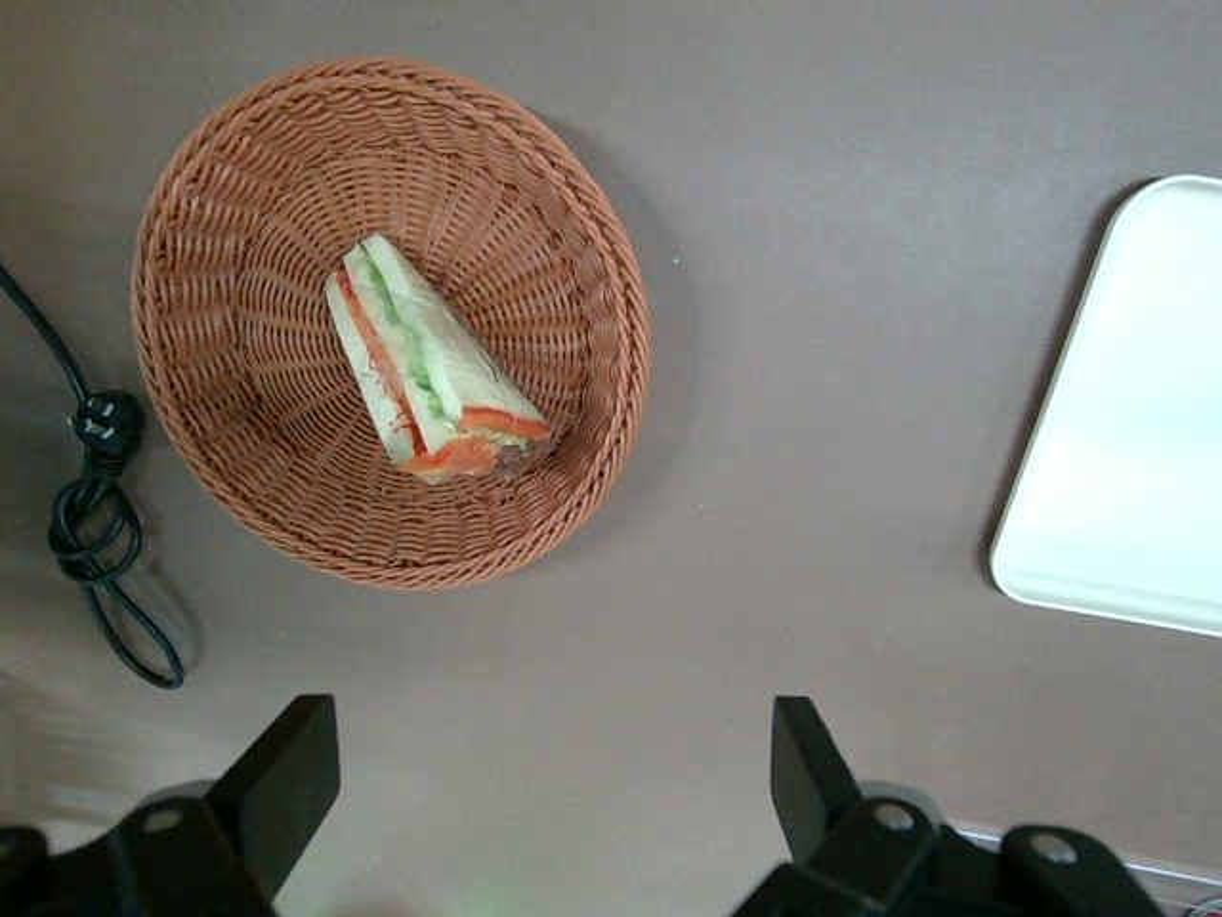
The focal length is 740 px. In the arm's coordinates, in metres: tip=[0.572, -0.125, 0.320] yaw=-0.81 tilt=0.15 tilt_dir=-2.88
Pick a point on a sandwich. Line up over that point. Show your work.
Sandwich: at (447, 411)
Going straight down, the gripper lands at: (624, 426)
Gap right in the picture ≈ -0.079 m
Gap up in the picture ≈ 0.023 m
Picture right, in the arm's axes = (cos(yaw), sin(yaw)) = (cos(-0.81), sin(-0.81)) = (0.689, -0.724)
Picture up, in the arm's axes = (-sin(yaw), cos(yaw)) = (0.724, 0.689)
Move = gap right × picture right + gap up × picture up = -0.079 × (0.689, -0.724) + 0.023 × (0.724, 0.689) = (-0.038, 0.073) m
Target = tip + move = (0.572, -0.125) + (-0.038, 0.073) = (0.534, -0.052) m
Length of the move = √((-0.038)² + 0.073²) = 0.082 m
Lined up before the move (within 0.02 m)? 0.082 ≥ 0.02, so no
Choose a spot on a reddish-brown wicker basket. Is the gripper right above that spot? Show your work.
Reddish-brown wicker basket: at (333, 153)
Going straight down, the gripper lands at: (624, 426)
Gap right in the picture ≈ -0.165 m
Gap up in the picture ≈ 0.149 m
Picture right, in the arm's axes = (cos(yaw), sin(yaw)) = (cos(-0.81), sin(-0.81)) = (0.689, -0.724)
Picture up, in the arm's axes = (-sin(yaw), cos(yaw)) = (0.724, 0.689)
Move = gap right × picture right + gap up × picture up = -0.165 × (0.689, -0.724) + 0.149 × (0.724, 0.689) = (-0.006, 0.222) m
Target = tip + move = (0.572, -0.125) + (-0.006, 0.222) = (0.566, 0.097) m
Length of the move = √((-0.006)² + 0.222²) = 0.222 m
Lined up (within 0.02 m)? 0.222 ≥ 0.02, so no
